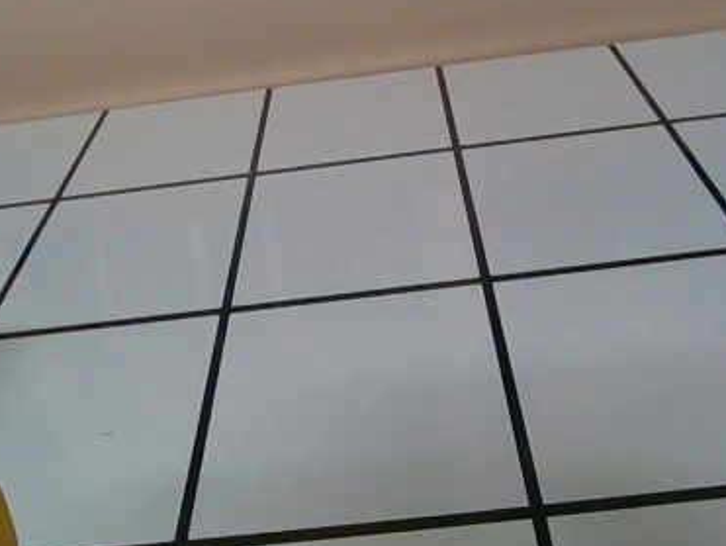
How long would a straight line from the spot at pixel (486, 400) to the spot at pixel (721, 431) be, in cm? approx 6.9 cm
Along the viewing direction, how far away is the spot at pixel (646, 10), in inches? The camera is 18.1 in from the spot at pixel (646, 10).
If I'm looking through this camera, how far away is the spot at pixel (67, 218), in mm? About 368 mm from the camera.
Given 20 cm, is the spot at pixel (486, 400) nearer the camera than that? no
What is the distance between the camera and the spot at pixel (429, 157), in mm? Roughly 365 mm.
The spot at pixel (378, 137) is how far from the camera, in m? I'd estimate 0.386 m.
